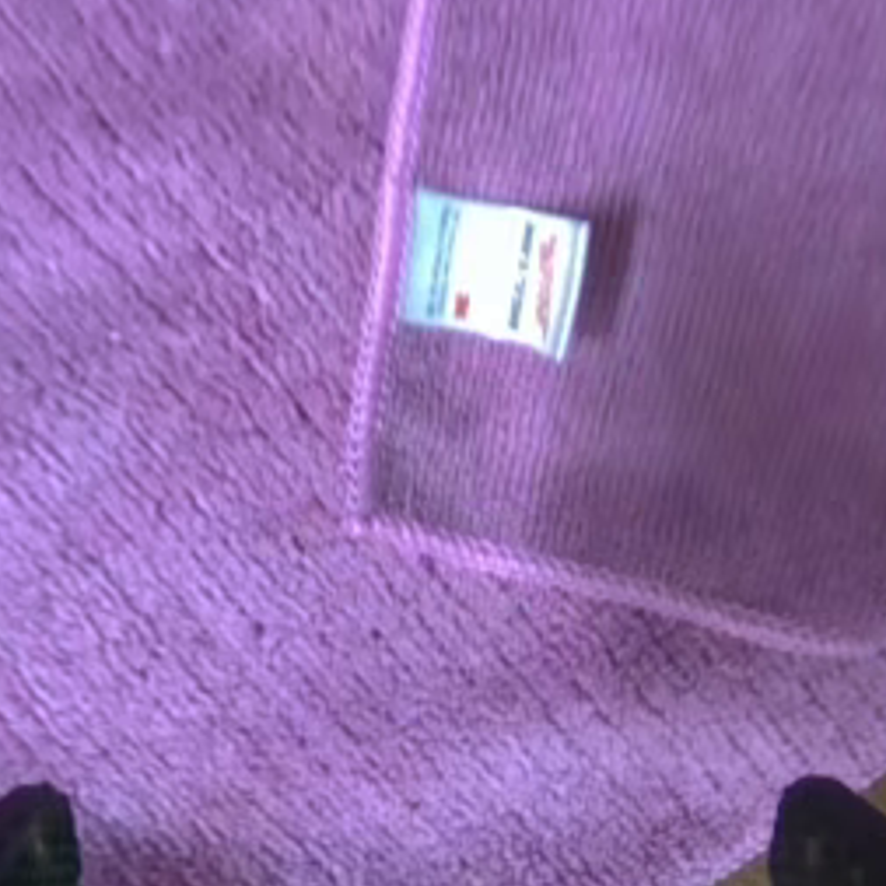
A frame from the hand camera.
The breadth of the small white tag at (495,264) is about 28mm.
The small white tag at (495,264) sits 189mm from the camera.
